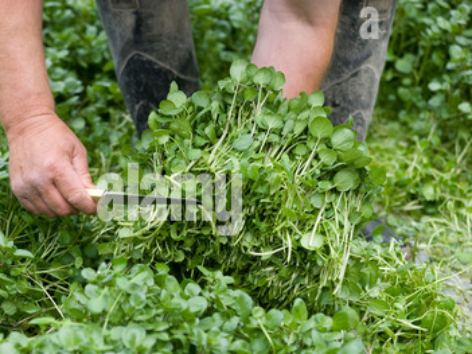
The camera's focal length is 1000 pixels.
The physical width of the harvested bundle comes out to 26.8 centimeters.
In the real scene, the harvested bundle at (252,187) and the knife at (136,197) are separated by 12.9 centimeters, point to point.
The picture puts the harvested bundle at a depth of 107.5 centimeters.
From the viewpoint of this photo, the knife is 110.4 centimeters away.
